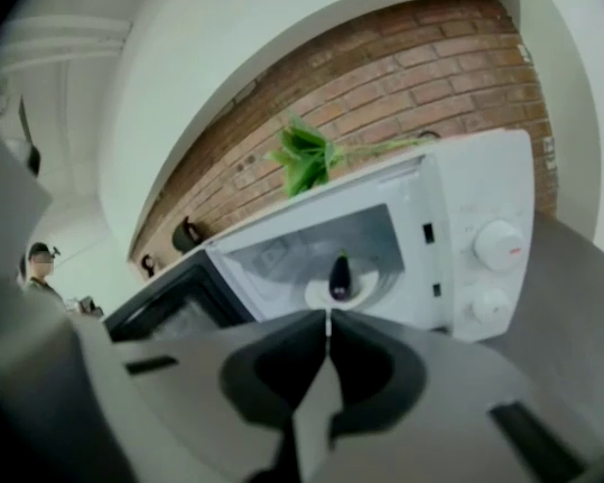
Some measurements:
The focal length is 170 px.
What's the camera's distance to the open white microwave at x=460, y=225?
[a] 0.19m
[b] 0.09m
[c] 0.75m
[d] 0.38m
b
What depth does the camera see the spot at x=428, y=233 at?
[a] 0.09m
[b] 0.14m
b
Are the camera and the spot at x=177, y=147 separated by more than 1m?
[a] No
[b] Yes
a
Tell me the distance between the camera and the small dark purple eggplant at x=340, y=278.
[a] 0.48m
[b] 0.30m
b
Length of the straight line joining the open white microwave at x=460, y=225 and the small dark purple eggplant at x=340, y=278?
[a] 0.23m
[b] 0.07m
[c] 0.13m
a
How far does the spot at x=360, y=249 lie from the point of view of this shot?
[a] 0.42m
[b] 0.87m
a
